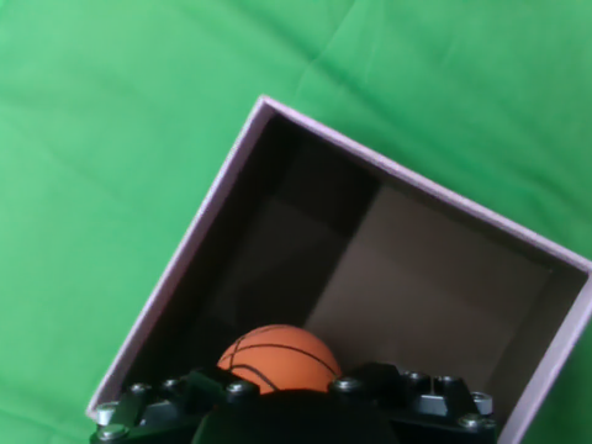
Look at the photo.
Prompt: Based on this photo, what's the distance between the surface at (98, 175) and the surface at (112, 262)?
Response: 1.8 inches

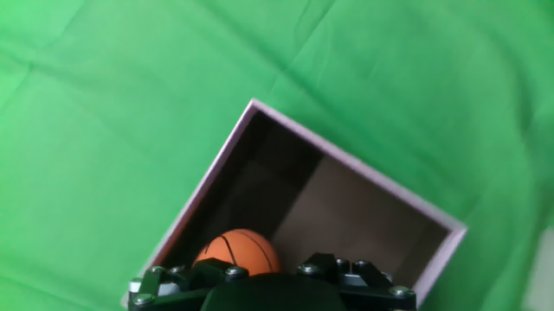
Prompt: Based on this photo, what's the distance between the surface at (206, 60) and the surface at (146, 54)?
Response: 2.0 inches

